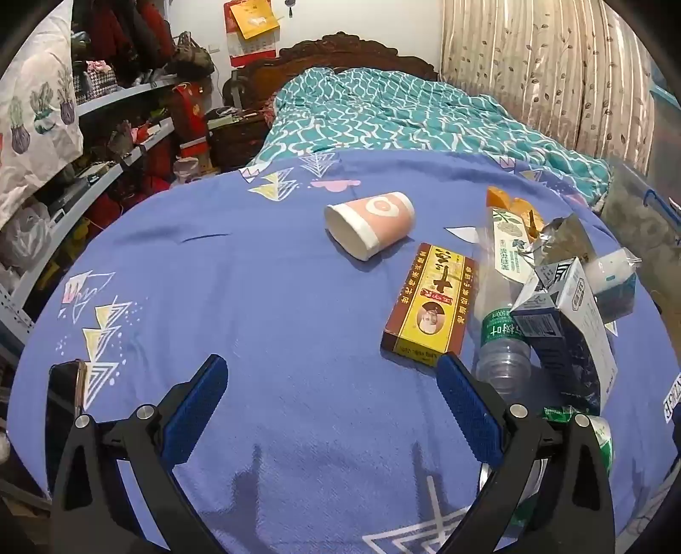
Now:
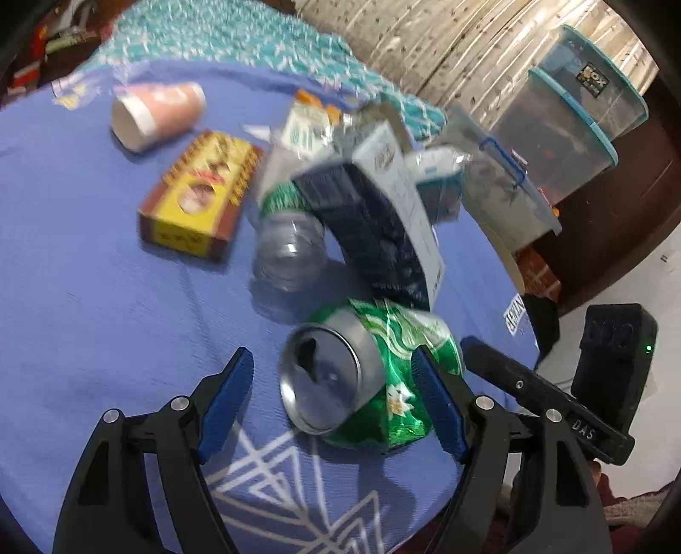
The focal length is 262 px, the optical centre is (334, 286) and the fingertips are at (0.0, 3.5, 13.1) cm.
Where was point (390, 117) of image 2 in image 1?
[578, 233]
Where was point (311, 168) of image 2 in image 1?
[526, 307]
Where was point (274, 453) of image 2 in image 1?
[453, 520]
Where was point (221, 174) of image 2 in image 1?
[446, 292]
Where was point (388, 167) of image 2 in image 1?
[581, 303]
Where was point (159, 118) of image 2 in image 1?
[379, 231]
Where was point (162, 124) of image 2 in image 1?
[382, 236]
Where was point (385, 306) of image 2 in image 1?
[569, 412]
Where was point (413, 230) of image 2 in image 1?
[596, 350]
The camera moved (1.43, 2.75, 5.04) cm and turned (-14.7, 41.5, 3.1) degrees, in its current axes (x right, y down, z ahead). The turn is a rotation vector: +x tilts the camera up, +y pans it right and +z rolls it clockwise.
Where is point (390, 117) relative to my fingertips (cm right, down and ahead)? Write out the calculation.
Same point in image 1: (578, 233)
Lens distortion: too large to triangulate
Depth ≈ 16.2 cm
Right of the camera ≈ 4.1 cm
Down from the camera ≈ -12.6 cm
From the fingertips = (right, down, depth) − fingertips = (4.1, -12.6, 16.2) − (0.0, 3.5, 13.1) = (4.1, -16.1, 3.1) cm
Between the fingers? no
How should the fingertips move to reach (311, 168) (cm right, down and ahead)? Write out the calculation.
Same point in image 1: (526, 307)
Lens distortion: too large to triangulate
Depth ≈ 11.9 cm
Right of the camera ≈ -1.1 cm
Down from the camera ≈ -5.8 cm
From the fingertips = (right, down, depth) − fingertips = (-1.1, -5.8, 11.9) − (0.0, 3.5, 13.1) = (-1.1, -9.3, -1.2) cm
Between the fingers? no
